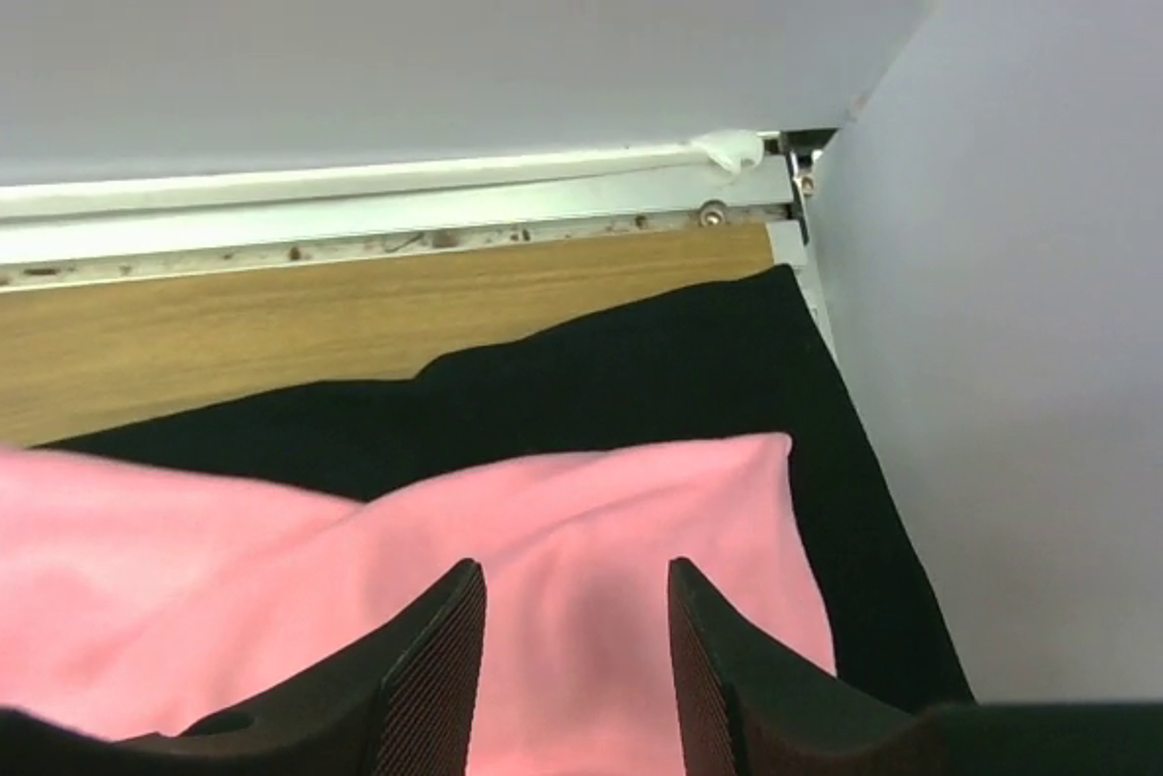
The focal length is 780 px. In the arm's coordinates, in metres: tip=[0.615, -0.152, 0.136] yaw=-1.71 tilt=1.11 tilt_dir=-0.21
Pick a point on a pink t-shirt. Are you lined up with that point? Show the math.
Pink t-shirt: at (146, 598)
Where the gripper would land if lowered straight down: (554, 597)
Gap right in the image ~ -0.104 m
Gap up in the image ~ 0.002 m
Image right, in the arm's axes = (cos(yaw), sin(yaw)) = (cos(-1.71), sin(-1.71)) = (-0.139, -0.990)
Image up, in the arm's axes = (-sin(yaw), cos(yaw)) = (0.990, -0.139)
Move = gap right * image right + gap up * image up = -0.104 * (-0.139, -0.990) + 0.002 * (0.990, -0.139) = (0.016, 0.103) m
Goal = tip + move = (0.615, -0.152) + (0.016, 0.103) = (0.631, -0.049) m
Length of the move = sqrt(0.016**2 + 0.103**2) = 0.104 m
Lined up (within 0.02 m)? 0.104 >= 0.02, so no
